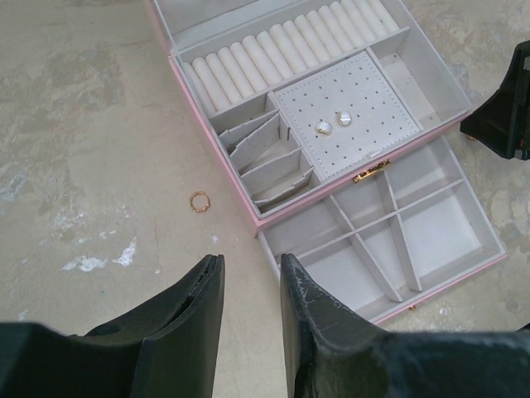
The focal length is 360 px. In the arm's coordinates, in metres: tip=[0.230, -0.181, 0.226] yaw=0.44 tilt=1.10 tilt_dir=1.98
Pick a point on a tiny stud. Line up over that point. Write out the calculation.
Tiny stud: pixel (322, 128)
Where the gripper would land: (245, 284)
Offset right in the image ≈ 0.063 m
Offset up in the image ≈ 0.129 m
Image right, in the arm's axes = (cos(yaw), sin(yaw)) = (cos(0.44), sin(0.44)) = (0.905, 0.426)
Image up, in the arm's axes = (-sin(yaw), cos(yaw)) = (-0.426, 0.905)
Move = offset right × image right + offset up × image up = 0.063 × (0.905, 0.426) + 0.129 × (-0.426, 0.905) = (0.002, 0.144) m
New position = tip + move = (0.230, -0.181) + (0.002, 0.144) = (0.232, -0.037) m
Distance to move = √(0.002² + 0.144²) = 0.144 m
Lined up already (within 0.02 m)? 0.144 ≥ 0.02, so no
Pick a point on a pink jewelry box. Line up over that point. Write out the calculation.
Pink jewelry box: pixel (358, 201)
Where the gripper would land: (245, 284)
Offset right in the image ≈ 0.115 m
Offset up in the image ≈ 0.085 m
Image right, in the arm's axes = (cos(yaw), sin(yaw)) = (cos(0.44), sin(0.44)) = (0.905, 0.426)
Image up, in the arm's axes = (-sin(yaw), cos(yaw)) = (-0.426, 0.905)
Move = offset right × image right + offset up × image up = 0.115 × (0.905, 0.426) + 0.085 × (-0.426, 0.905) = (0.068, 0.126) m
New position = tip + move = (0.230, -0.181) + (0.068, 0.126) = (0.298, -0.055) m
Distance to move = √(0.068² + 0.126²) = 0.143 m
Lined up already (within 0.02 m)? 0.143 ≥ 0.02, so no
